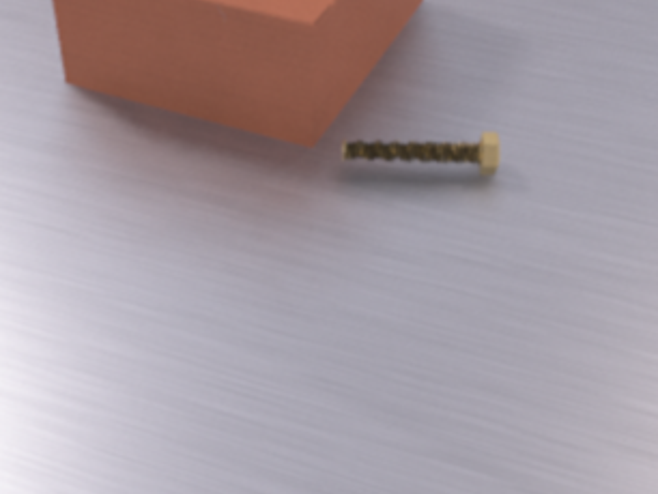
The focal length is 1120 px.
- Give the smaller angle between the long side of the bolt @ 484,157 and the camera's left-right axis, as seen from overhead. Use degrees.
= 1
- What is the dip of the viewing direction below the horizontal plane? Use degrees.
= 40
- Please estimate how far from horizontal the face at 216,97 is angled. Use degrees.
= 90
